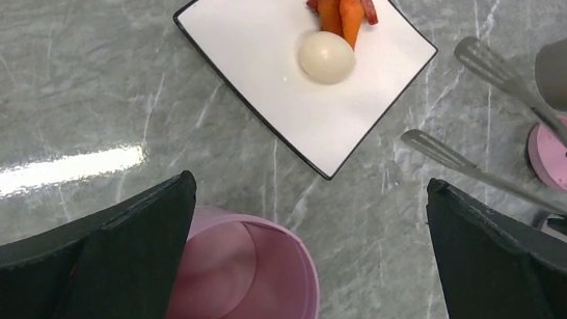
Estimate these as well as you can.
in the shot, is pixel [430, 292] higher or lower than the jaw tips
Lower
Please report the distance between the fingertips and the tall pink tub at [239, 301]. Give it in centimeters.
27.1 centimeters
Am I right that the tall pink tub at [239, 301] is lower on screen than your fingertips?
Yes
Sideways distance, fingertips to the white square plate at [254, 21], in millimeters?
Left by 69 millimeters
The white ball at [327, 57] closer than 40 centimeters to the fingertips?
Yes
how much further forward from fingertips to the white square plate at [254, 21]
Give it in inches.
10.5 inches
